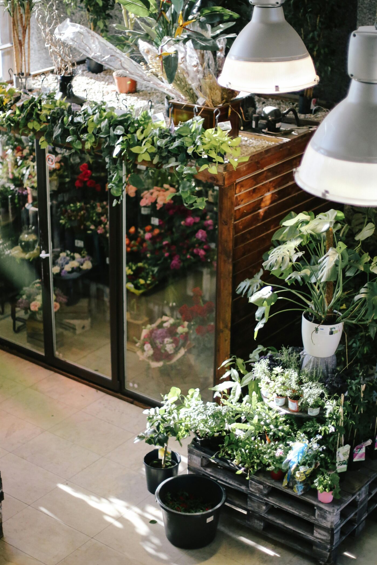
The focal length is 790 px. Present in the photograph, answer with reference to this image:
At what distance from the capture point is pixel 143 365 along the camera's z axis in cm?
604

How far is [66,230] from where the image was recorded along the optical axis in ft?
20.1

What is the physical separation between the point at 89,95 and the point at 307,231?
7.50 feet

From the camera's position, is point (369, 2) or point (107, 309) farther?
point (107, 309)

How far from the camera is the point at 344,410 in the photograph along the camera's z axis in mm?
4490

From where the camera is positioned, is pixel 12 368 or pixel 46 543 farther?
pixel 12 368

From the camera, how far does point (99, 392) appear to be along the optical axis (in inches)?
249

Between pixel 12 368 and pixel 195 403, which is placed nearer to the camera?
pixel 195 403

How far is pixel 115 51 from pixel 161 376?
93.9 inches

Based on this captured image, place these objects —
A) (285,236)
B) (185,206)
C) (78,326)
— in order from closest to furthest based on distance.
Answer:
(285,236) → (185,206) → (78,326)

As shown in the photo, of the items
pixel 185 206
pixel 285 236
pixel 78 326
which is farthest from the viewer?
pixel 78 326

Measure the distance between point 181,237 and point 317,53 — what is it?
1547 millimetres

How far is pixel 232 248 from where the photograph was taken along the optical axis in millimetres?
5053

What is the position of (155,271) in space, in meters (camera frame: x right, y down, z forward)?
(-0.24, -0.08, 5.71)

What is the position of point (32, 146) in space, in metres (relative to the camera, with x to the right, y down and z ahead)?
(-1.20, -1.06, 6.13)

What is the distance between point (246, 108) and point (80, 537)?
295 centimetres

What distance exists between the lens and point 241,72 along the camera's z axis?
290 cm

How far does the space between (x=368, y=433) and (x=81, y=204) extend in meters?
2.72

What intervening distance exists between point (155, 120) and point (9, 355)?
286cm

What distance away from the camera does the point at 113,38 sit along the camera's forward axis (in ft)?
15.7

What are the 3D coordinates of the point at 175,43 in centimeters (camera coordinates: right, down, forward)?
(-7, -136, 450)

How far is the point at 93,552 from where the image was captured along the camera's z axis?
4.70 m

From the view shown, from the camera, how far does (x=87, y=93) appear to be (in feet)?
19.2
